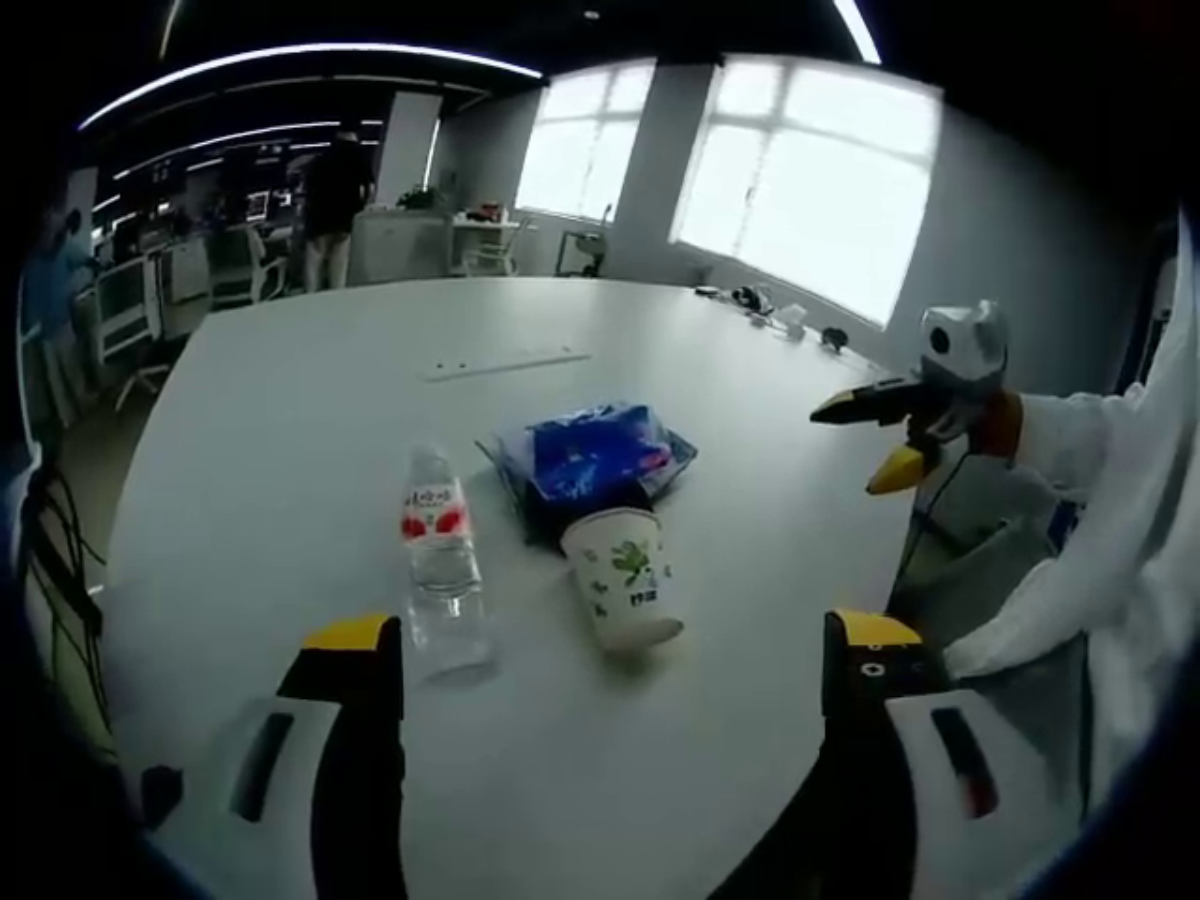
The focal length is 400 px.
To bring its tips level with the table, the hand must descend 134 mm.
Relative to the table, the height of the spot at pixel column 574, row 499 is 37 mm.
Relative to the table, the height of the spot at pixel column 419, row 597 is 0 mm.
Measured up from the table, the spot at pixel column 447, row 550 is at 50 mm.
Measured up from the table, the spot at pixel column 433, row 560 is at 45 mm.
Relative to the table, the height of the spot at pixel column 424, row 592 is 0 mm.
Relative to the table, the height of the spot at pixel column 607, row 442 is 49 mm.
